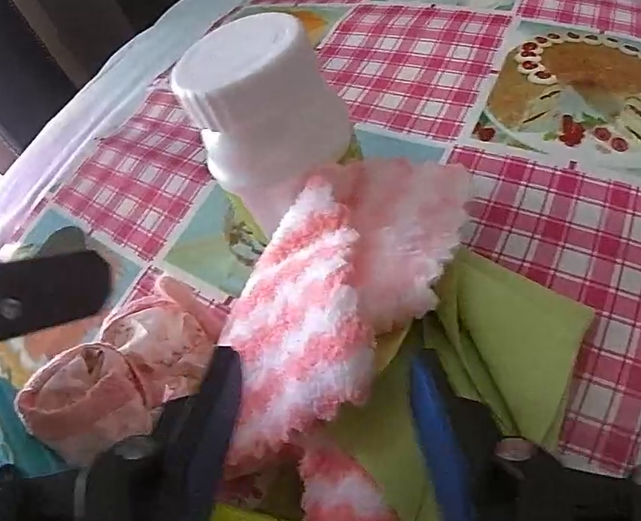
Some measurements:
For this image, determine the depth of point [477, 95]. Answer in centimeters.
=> 23.7 centimeters
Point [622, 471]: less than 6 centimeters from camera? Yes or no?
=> no
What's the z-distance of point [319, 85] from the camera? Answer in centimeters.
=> 15.3 centimeters
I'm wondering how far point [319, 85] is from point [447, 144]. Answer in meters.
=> 0.097 meters
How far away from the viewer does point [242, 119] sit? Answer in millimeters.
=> 143 millimeters
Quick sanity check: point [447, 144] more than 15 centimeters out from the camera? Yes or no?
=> yes
